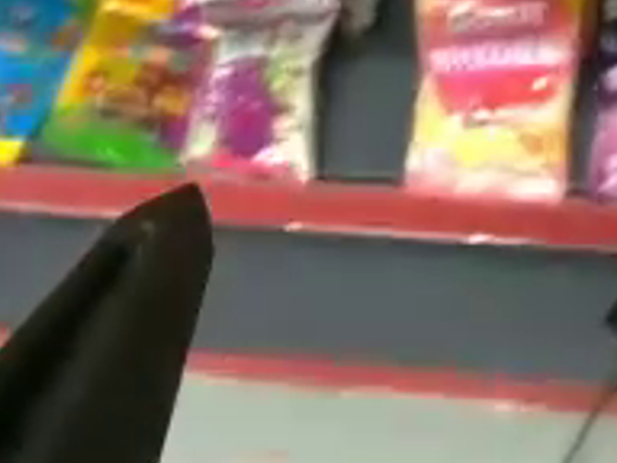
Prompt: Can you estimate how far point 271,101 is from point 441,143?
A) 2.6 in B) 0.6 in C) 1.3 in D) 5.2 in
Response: D

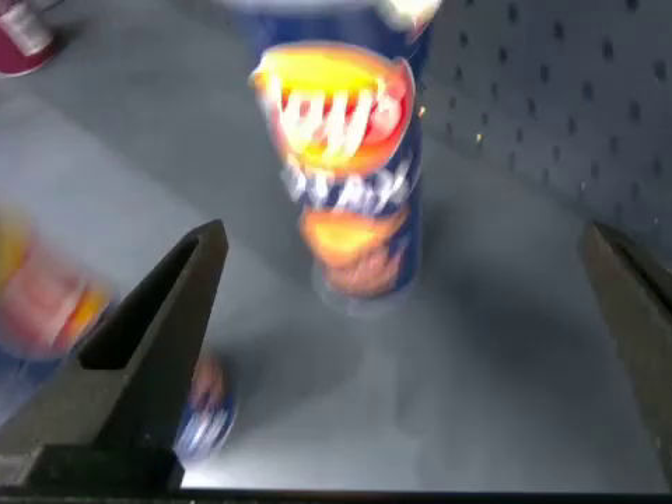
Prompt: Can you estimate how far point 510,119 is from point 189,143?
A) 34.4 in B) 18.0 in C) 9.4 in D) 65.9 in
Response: C

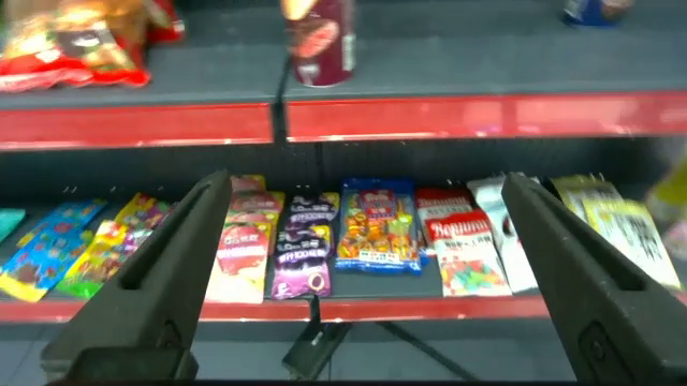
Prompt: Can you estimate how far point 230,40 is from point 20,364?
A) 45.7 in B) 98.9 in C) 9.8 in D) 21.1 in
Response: A

